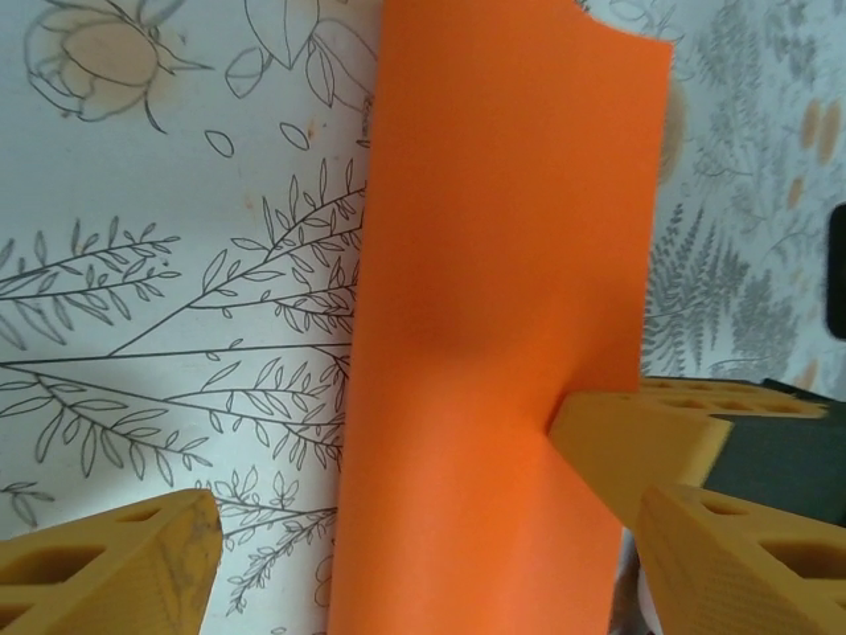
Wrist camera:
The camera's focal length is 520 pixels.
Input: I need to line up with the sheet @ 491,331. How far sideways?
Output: 1.5 centimetres right
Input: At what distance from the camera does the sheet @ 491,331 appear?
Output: 12.0 centimetres
